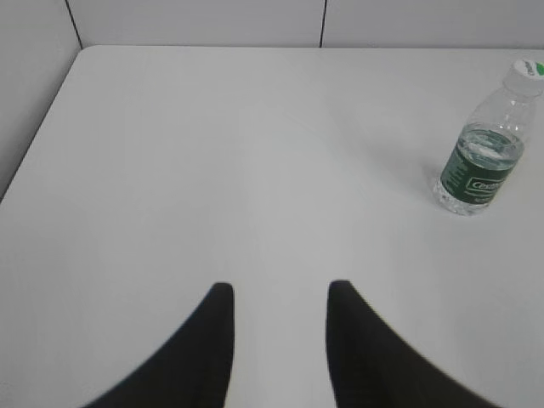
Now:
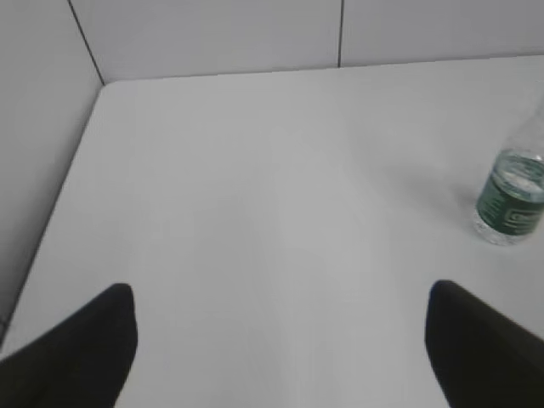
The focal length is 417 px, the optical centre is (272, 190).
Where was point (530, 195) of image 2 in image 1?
[493, 163]
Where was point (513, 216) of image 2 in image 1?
[475, 184]
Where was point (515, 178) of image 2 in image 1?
[478, 148]
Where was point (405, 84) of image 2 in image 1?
[382, 67]
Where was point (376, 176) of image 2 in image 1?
[350, 148]
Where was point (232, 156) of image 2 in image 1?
[210, 123]
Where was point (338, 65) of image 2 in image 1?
[320, 46]
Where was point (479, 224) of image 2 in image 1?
[442, 194]
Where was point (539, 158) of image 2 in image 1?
[501, 129]
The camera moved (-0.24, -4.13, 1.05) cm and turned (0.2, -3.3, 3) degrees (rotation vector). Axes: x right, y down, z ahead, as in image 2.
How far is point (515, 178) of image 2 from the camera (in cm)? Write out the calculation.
In image 1: (478, 148)
Lens distortion: small
Corrected for the turn = (478, 148) rotated by (-0.2, 3.3, -3) degrees = (506, 137)
Disparity in y = 137 - 178 = -41 px
Pixels from centre = 137 - 190 = -53 px
Depth = (focal length * move down - pixels from centre * move ahead) / disparity = (417 * (-4.13) - (-53) * 1.05) / (-41) = (-1722.21 - (-55.65)) / (-41) = -1666.56 / (-41) = 40.6 cm
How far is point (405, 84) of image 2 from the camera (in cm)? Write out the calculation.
In image 1: (382, 67)
Lens distortion: small
Corrected for the turn = (382, 67) rotated by (-0.2, 3.3, -3) degrees = (401, 60)
Disparity in y = 60 - 84 = -24 px
Pixels from centre = 60 - 190 = -130 px
Depth = (focal length * move down - pixels from centre * move ahead) / disparity = (417 * (-4.13) - (-130) * 1.05) / (-24) = (-1722.21 - (-136.5)) / (-24) = -1585.71 / (-24) = 66.1 cm
